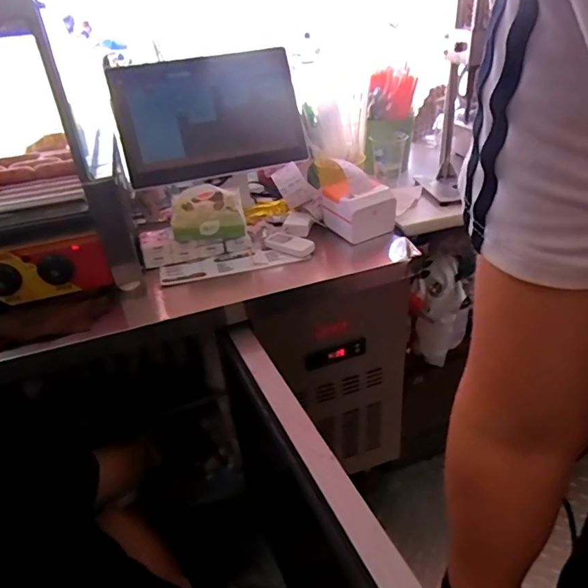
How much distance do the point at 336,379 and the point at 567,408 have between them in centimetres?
78.6

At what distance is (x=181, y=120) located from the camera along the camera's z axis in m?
0.98

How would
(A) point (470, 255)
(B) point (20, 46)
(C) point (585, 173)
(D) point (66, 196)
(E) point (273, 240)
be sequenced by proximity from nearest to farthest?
1. (C) point (585, 173)
2. (B) point (20, 46)
3. (D) point (66, 196)
4. (E) point (273, 240)
5. (A) point (470, 255)

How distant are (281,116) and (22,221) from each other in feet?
1.85

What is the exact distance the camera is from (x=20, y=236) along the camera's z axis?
80.7 cm

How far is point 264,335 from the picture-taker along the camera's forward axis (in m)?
0.90

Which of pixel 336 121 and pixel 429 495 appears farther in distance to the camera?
pixel 429 495

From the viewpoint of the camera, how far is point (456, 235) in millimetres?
1234

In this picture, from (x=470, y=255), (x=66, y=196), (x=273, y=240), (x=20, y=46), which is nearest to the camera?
(x=20, y=46)

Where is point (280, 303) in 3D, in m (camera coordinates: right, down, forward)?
(-0.025, 0.018, 0.890)

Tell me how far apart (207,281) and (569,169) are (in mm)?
762

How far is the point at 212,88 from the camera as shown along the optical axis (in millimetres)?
985

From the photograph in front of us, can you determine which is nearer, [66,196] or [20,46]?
[20,46]

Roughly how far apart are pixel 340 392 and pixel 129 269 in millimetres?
533

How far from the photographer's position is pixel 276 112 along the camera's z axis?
1063 millimetres

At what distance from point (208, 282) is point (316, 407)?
15.22 inches

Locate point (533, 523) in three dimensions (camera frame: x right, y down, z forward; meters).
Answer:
(0.163, 0.156, 0.324)

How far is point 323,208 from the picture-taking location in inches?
39.86

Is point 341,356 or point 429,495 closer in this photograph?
point 341,356

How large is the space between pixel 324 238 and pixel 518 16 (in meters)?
0.82

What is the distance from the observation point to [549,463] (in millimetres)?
302

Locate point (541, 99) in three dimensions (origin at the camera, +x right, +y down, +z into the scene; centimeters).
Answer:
(9.8, -7.7, 19.0)

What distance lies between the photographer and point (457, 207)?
103.9 centimetres
